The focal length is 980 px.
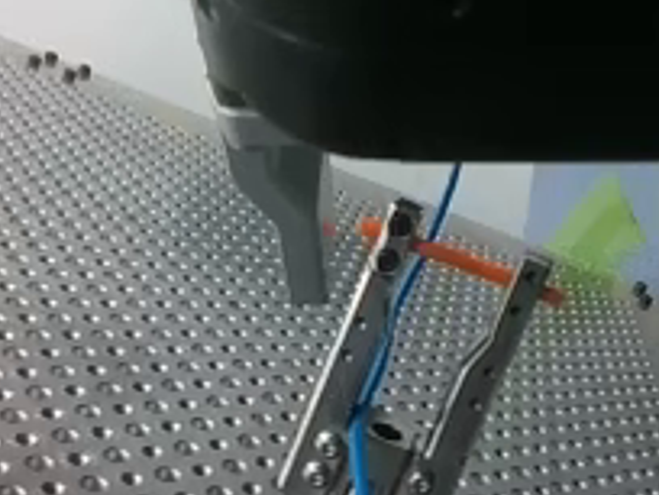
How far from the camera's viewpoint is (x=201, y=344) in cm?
47.0

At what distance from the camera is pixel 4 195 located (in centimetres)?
55.7

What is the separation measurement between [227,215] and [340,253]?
77mm

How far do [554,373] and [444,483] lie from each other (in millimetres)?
405

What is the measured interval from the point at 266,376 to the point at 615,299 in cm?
39.7

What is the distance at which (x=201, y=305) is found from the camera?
1.670ft

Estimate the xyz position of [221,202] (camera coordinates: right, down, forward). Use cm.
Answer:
(-7.2, -3.0, 66.5)

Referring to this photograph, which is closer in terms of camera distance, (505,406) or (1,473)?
(1,473)

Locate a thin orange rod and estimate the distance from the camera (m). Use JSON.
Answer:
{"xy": [463, 263], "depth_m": 0.177}

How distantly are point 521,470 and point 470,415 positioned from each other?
0.291 metres

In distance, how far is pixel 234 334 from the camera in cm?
49.5

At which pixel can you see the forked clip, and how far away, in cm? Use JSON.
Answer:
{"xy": [379, 441], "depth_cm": 18.8}

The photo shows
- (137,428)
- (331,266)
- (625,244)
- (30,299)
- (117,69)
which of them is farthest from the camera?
(117,69)

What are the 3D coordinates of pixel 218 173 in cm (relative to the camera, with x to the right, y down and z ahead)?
(-7.9, -5.3, 71.5)

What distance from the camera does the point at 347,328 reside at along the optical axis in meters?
0.182

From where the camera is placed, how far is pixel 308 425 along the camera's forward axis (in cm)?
19.0

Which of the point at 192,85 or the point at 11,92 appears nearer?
the point at 11,92

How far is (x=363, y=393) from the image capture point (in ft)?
0.617

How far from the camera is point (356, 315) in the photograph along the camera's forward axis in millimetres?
181
